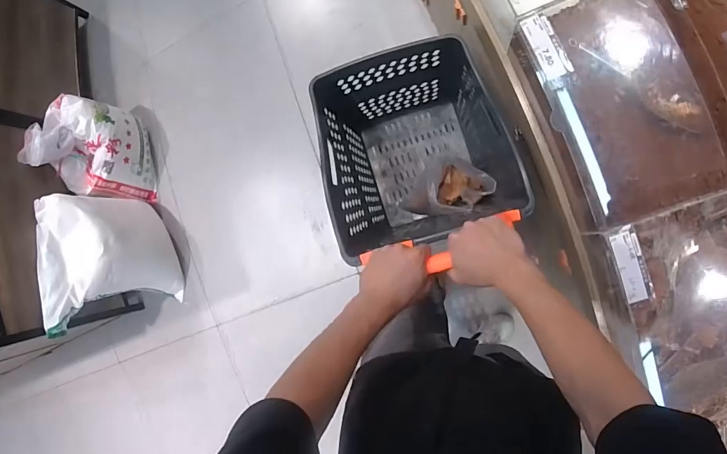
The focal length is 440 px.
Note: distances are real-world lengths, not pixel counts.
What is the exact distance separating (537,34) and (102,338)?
1.908 m

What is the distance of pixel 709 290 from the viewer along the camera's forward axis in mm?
595

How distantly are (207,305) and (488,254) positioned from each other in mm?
1291

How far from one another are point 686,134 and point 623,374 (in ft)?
1.128

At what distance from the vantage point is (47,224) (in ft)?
3.823

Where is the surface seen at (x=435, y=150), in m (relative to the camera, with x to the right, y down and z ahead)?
(0.222, -0.241, 1.322)

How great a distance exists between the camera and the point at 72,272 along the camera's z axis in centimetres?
116.3

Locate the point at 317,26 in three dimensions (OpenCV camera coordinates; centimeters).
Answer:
(-18.8, -77.9, 154.8)

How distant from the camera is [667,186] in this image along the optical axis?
1.577 feet

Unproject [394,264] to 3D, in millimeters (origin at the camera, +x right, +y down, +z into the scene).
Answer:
(40, 50, 571)

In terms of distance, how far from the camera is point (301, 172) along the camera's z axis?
1.504m

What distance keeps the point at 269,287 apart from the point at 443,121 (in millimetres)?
812

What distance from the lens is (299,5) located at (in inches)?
61.51

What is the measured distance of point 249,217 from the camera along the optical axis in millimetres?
1546

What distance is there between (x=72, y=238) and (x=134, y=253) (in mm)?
231

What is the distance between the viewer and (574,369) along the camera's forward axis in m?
0.376

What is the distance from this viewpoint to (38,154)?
3.901 ft

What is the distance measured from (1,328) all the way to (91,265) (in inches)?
14.59
